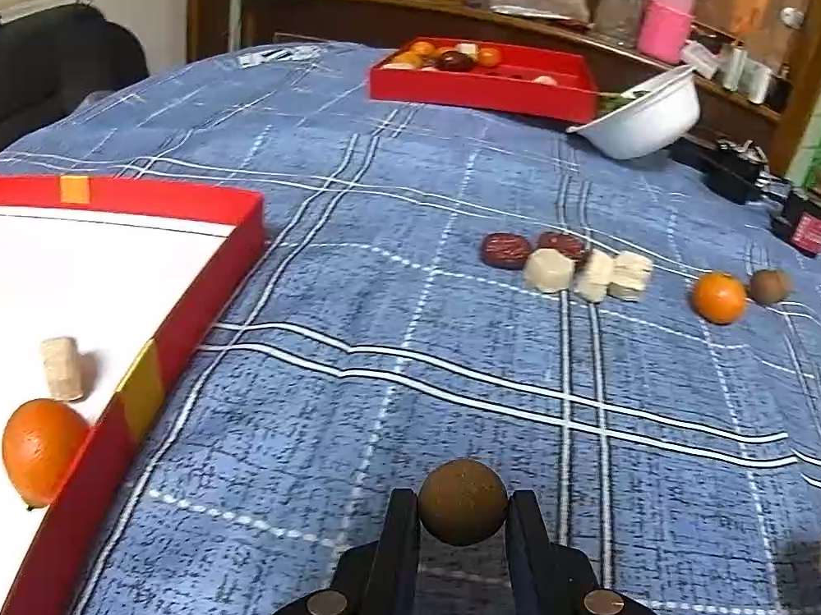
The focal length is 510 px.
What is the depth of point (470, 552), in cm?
15.1
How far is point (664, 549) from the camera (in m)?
0.159
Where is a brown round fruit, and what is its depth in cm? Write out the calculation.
Position in the image: (464, 497)
Opposite edges: (431, 534), (493, 472)
Span in the image = √((493 − 431)² + (534 − 472)²) = 88 px
Physical span ≈ 2.1 cm
Distance = focal length × physical span / span in the image = 510 × 2.1 / 88 = 12.2 cm
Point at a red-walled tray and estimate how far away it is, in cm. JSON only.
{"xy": [510, 86], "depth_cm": 44.3}
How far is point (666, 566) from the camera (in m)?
0.155
